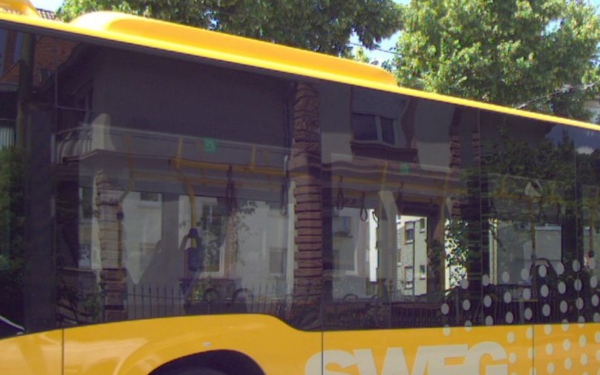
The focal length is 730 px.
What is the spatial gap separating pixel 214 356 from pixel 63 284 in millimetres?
1400

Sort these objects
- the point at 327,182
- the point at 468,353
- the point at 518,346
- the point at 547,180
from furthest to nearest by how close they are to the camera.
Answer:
1. the point at 547,180
2. the point at 327,182
3. the point at 518,346
4. the point at 468,353

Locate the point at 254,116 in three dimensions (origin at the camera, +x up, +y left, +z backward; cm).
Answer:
(43, 30, -468)

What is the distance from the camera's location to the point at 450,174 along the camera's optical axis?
8183 mm

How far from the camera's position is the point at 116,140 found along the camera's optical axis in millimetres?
6122

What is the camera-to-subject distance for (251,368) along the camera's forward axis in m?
4.65

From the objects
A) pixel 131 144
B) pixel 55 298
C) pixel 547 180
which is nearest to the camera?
pixel 55 298

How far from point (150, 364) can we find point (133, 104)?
57.2 inches

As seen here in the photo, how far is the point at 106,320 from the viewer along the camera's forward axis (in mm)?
3913

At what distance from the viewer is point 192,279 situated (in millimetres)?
4564

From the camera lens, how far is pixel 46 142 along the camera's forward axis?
389 centimetres

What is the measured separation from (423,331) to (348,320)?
2.26ft

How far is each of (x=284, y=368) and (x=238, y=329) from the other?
0.42 metres

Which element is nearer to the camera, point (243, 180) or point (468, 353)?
point (468, 353)

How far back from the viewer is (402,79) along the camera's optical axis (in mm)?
5475

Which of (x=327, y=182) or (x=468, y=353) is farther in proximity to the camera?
(x=327, y=182)

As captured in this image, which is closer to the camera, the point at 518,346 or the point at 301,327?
the point at 301,327

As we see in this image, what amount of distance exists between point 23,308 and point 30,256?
0.27 m

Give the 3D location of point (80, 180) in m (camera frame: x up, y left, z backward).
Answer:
(0.06, 1.99, -6.53)

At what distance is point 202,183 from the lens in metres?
6.98

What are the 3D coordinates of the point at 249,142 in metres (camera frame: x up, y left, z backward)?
(0.31, 0.39, -5.47)

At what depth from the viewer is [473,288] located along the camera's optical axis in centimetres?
572

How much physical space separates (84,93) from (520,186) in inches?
237
